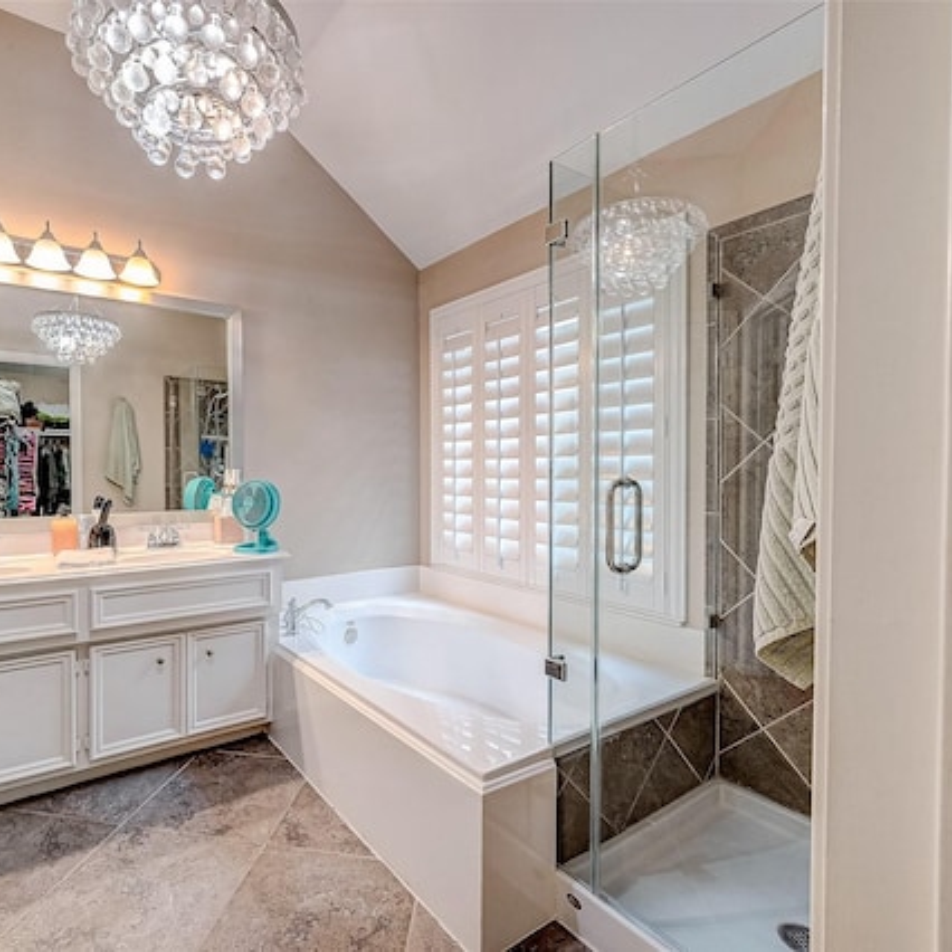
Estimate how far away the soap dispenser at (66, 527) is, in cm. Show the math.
Edge pixels: (63, 505), (65, 551)
Real span ~ 19.6 cm
Span in the image = sqrt((65 - 63)**2 + (551 - 505)**2) = 46 px
Focal length ~ 580 px
Distance = focal length * real span / span in the image = 580 * 19.6 / 46 = 247.1 cm
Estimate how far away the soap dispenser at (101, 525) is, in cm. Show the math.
Edge pixels: (101, 495), (101, 548)
Real span ~ 22.9 cm
Span in the image = 548 - 495 = 53 px
Distance = focal length * real span / span in the image = 580 * 22.9 / 53 = 250.6 cm
